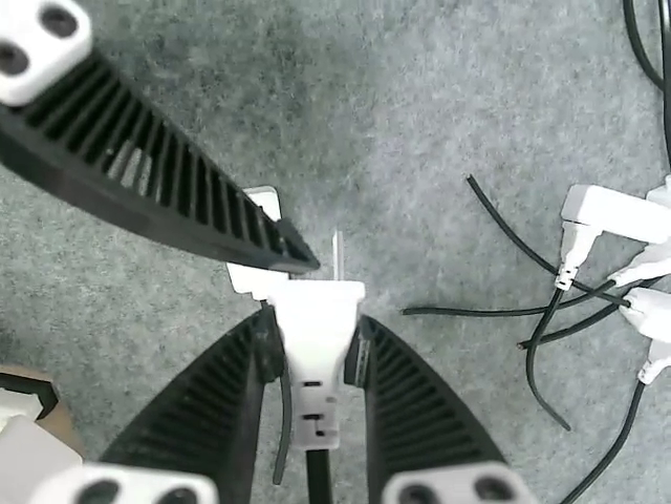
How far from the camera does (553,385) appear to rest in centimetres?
31.6

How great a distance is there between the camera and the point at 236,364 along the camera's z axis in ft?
0.350

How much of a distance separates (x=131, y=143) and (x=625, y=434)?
1.212 ft

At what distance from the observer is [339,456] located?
0.299 m

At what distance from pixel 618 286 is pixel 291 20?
0.231 m

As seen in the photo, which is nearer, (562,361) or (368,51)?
(368,51)

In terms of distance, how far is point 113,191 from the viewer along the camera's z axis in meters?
0.076

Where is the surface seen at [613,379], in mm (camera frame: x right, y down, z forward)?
(184, 87, 324)

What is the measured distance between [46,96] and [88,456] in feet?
0.822

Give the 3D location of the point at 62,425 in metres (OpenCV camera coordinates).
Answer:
(-0.151, 0.093, 0.254)

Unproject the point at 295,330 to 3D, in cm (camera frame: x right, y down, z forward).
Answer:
(-1.3, 2.0, 12.3)

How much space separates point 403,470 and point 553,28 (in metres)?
0.244

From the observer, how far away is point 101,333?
24.7 centimetres

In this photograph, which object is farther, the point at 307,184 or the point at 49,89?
the point at 307,184

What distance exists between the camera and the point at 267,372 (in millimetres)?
118

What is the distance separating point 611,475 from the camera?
1.155 ft

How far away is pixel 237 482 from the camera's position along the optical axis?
0.083 meters

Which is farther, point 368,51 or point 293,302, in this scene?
point 368,51

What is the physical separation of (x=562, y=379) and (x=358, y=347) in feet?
0.812

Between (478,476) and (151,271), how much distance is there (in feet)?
0.678

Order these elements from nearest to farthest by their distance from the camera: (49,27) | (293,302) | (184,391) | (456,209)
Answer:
(49,27), (184,391), (293,302), (456,209)

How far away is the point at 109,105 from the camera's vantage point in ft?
0.271

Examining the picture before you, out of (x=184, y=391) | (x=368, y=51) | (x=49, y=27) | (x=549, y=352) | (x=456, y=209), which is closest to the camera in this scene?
(x=49, y=27)
